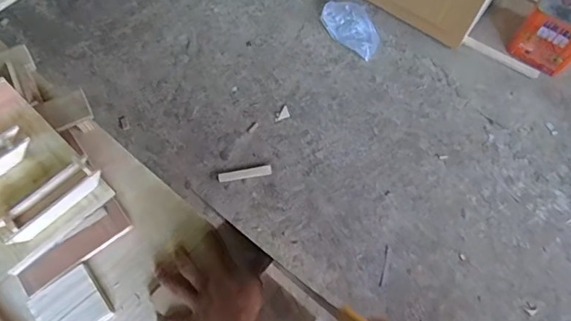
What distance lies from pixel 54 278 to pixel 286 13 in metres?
1.513

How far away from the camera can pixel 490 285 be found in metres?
1.345

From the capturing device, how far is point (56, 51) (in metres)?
1.743

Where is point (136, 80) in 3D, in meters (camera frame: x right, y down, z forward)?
(-0.593, -0.321, 1.686)

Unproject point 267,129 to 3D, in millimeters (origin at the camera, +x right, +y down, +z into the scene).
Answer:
(-67, -121, 1589)

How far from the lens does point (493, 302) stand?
1.323m

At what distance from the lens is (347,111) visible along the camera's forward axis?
5.220ft

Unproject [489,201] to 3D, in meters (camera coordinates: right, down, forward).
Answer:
(0.742, 0.148, 1.456)

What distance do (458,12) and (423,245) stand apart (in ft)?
3.002

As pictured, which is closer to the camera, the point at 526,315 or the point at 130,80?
the point at 526,315

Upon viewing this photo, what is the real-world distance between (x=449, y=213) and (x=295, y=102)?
28.06 inches

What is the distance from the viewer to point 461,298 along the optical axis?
4.371 ft

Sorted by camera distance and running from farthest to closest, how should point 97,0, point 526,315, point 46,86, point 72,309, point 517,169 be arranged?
point 97,0, point 517,169, point 526,315, point 46,86, point 72,309

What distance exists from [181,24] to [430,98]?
109.8cm

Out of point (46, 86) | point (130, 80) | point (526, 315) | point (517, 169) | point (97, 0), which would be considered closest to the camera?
point (46, 86)

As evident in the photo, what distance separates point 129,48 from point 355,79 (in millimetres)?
959

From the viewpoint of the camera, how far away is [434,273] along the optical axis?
136.8 centimetres

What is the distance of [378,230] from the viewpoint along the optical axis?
1.420 metres

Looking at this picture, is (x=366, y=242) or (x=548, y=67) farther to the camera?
(x=548, y=67)

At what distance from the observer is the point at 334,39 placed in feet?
5.688

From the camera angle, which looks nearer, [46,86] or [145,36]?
[46,86]

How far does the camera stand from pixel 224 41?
5.711 ft

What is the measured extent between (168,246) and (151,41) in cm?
139.6
